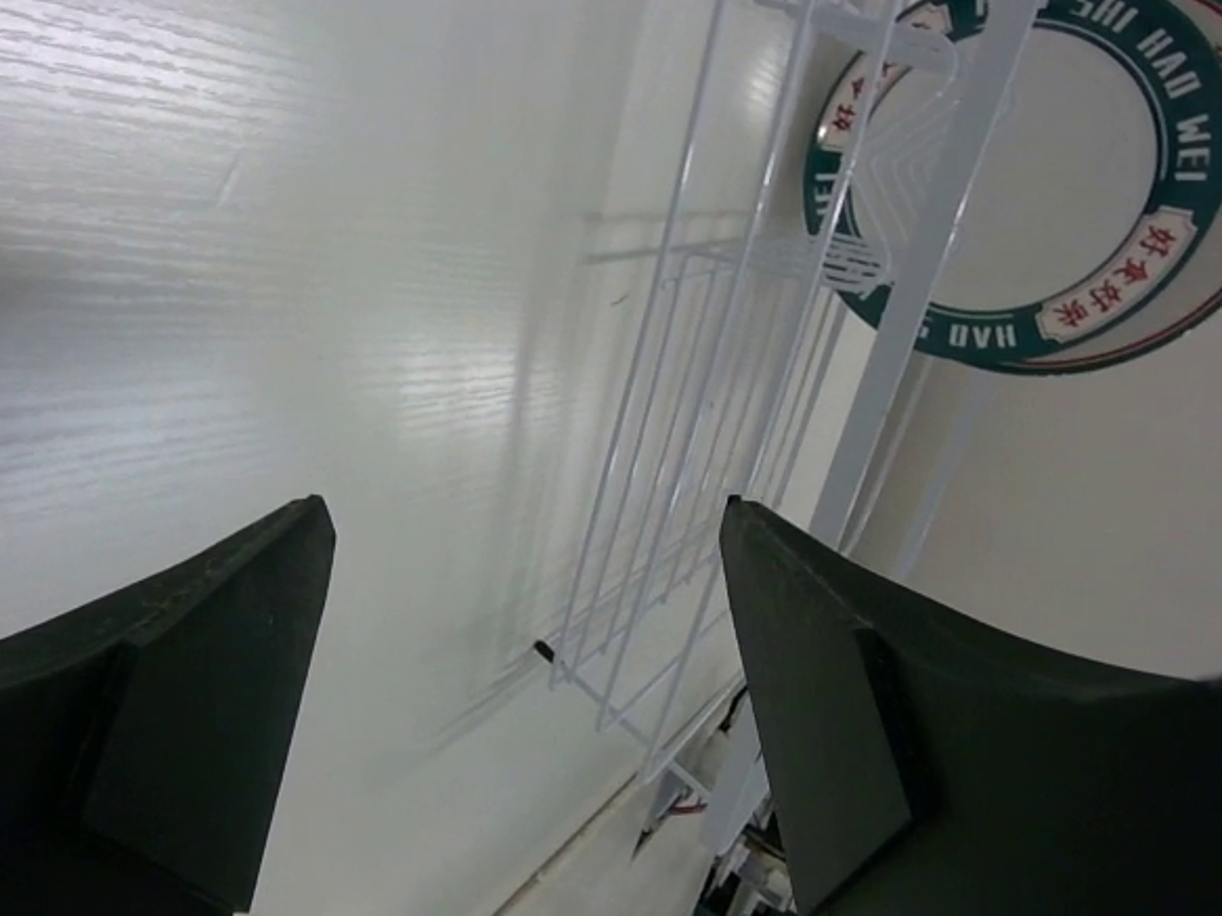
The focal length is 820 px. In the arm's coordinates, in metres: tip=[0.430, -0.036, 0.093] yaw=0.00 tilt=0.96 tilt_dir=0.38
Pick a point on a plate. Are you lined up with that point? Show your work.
Plate: at (1099, 183)
Spot straight below the gripper: (252, 384)
Offset right in the image ≈ 0.399 m
Offset up in the image ≈ -0.028 m, ignoring height (the point only appears above the landing spot because of the viewpoint)
Image right, in the arm's axes = (cos(yaw), sin(yaw)) = (cos(0.00), sin(0.00)) = (1.000, 0.000)
Image up, in the arm's axes = (-sin(yaw), cos(yaw)) = (0.000, 1.000)
Move = offset right * image right + offset up * image up = 0.399 * (1.000, 0.000) + (-0.028) * (0.000, 1.000) = (0.399, -0.028) m
Target = tip + move = (0.430, -0.036) + (0.399, -0.028) = (0.829, -0.064) m
Length of the move = sqrt(0.399^2 + (-0.028)^2) = 0.400 m
Lined up (within 0.02 m)? 0.400 >= 0.02, so no
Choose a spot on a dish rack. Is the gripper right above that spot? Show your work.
Dish rack: at (776, 338)
Spot straight below the gripper: (252, 384)
Offset right in the image ≈ 0.349 m
Offset up in the image ≈ -0.136 m, ignoring height (the point only appears above the landing spot because of the viewpoint)
Image right, in the arm's axes = (cos(yaw), sin(yaw)) = (cos(0.00), sin(0.00)) = (1.000, 0.000)
Image up, in the arm's axes = (-sin(yaw), cos(yaw)) = (0.000, 1.000)
Move = offset right * image right + offset up * image up = 0.349 * (1.000, 0.000) + (-0.136) * (0.000, 1.000) = (0.349, -0.136) m
Target = tip + move = (0.430, -0.036) + (0.349, -0.136) = (0.779, -0.172) m
Length of the move = sqrt(0.349^2 + (-0.136)^2) = 0.375 m
Lined up (within 0.02 m)? 0.375 >= 0.02, so no
